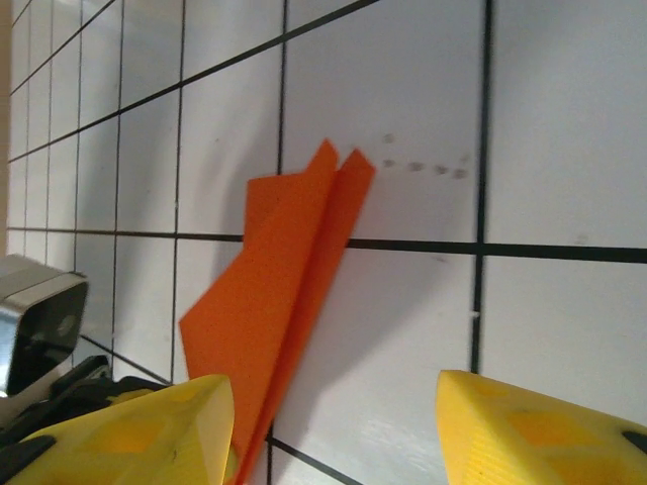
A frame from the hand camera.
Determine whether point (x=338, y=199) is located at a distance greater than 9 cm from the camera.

yes

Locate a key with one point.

I don't see a key.

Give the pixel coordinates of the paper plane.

(x=288, y=284)

